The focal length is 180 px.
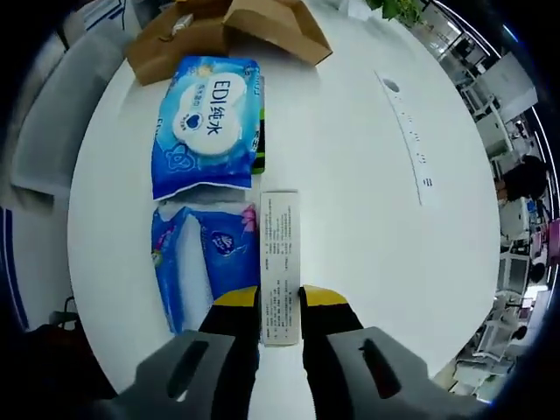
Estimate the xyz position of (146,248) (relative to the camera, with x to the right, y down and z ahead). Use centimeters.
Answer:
(-14.9, 4.6, 16.2)

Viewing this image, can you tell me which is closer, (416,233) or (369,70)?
(416,233)

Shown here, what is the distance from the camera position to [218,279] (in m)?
0.118

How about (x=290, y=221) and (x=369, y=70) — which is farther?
(x=369, y=70)

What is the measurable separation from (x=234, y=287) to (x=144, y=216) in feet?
0.452

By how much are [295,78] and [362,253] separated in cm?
26.2

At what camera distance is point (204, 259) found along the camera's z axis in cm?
12.0

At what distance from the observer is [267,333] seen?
0.097 m

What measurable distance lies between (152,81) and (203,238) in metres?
0.283

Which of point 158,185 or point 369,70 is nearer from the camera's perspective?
point 158,185

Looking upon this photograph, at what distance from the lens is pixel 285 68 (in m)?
0.232

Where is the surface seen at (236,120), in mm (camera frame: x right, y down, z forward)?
(-43, -84, 162)

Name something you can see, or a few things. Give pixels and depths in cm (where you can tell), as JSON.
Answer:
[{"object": "shoe box", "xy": [232, 22]}, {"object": "smaller blue soft pack", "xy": [206, 262], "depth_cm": 11.9}, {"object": "blue wet-wipe pack marked EDI", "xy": [208, 122], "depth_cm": 15.7}, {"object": "grey chair", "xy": [61, 114]}, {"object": "long white printed carton", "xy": [280, 258]}, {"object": "cable slot strip", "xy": [407, 140]}]

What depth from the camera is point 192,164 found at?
152mm

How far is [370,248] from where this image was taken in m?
0.198

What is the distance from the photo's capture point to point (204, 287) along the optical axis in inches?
4.48

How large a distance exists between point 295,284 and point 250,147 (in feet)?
0.401

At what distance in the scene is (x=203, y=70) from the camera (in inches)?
6.50
